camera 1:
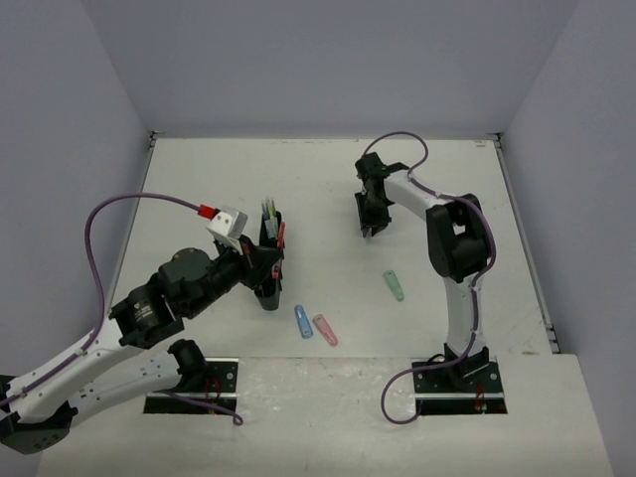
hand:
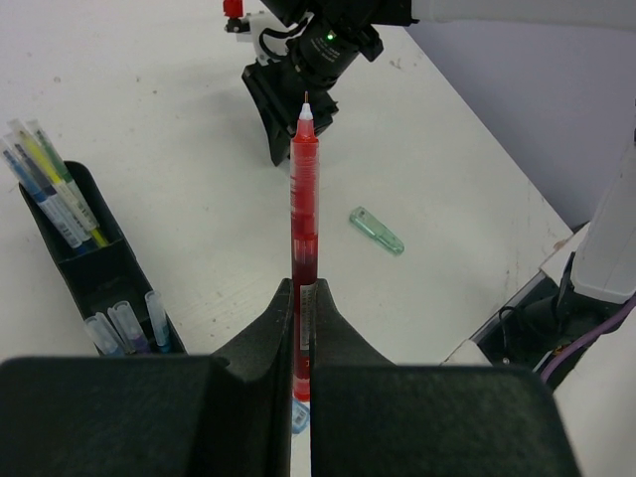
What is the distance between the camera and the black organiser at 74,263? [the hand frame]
about 12 in
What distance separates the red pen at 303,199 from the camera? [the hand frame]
about 5 in
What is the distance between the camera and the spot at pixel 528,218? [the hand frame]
about 26 in
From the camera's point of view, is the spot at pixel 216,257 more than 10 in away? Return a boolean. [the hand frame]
true
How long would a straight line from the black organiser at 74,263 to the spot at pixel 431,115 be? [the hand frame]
about 24 in
